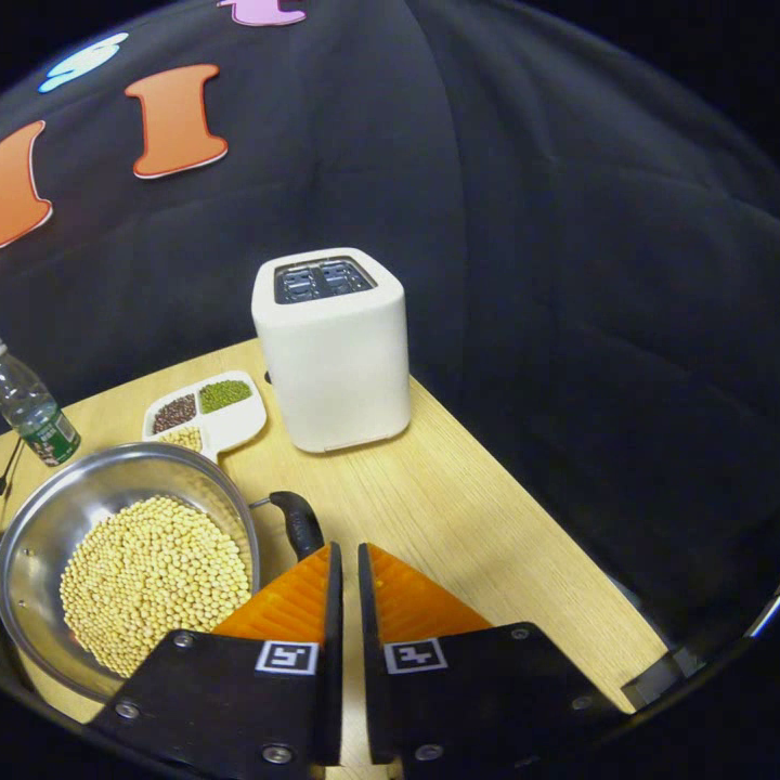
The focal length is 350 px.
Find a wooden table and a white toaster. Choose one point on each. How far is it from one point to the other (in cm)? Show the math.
Wooden table: at (504, 563), depth ≈ 19.5 cm
White toaster: at (334, 348), depth ≈ 24.6 cm
Difference in the image plane ≈ 20.6 cm
Depth difference = 24.6 − 19.5 = 5.1 cm
Total distance = √(difference in the image plane² + depth difference²) = √(20.6² + 5.1²) = 21.2 cm
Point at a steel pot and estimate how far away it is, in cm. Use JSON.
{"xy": [125, 563], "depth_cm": 21.9}
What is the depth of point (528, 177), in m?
0.42
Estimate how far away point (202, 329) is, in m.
0.59
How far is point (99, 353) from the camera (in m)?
0.53
